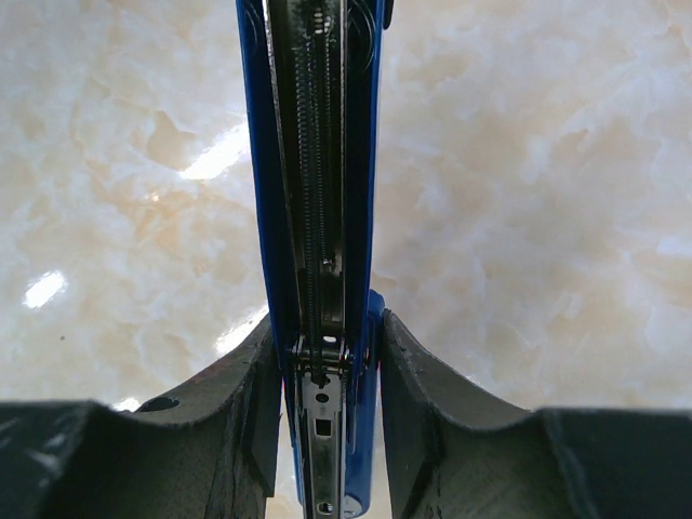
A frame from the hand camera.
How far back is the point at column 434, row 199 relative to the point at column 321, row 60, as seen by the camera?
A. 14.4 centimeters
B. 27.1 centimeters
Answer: A
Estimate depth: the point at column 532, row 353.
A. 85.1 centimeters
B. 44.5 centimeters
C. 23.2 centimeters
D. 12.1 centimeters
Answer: C
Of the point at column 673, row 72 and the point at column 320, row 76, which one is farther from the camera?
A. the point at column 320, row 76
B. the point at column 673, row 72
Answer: B
